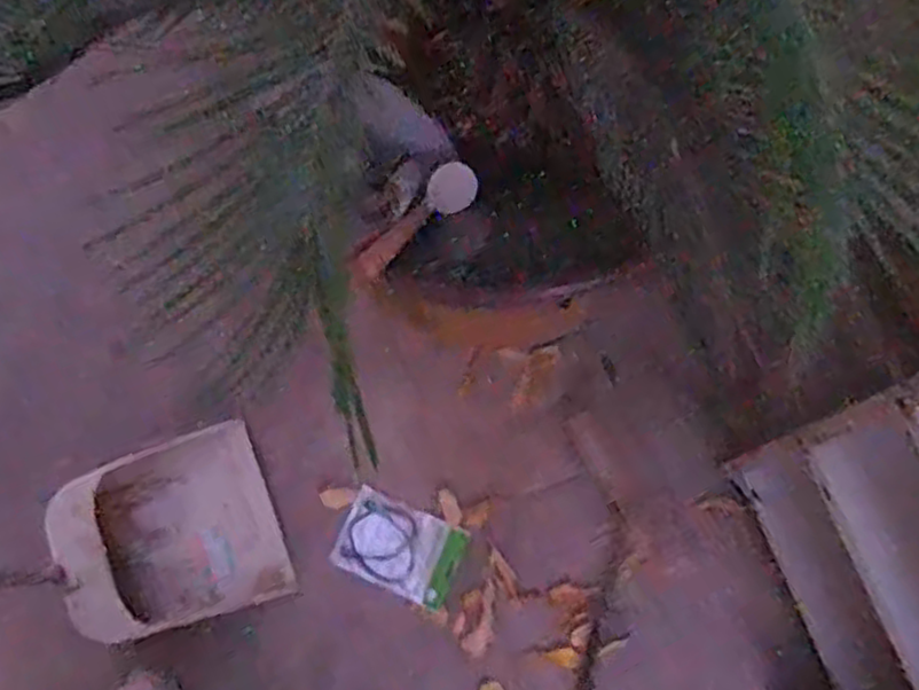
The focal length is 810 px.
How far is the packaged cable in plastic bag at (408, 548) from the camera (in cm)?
110.4
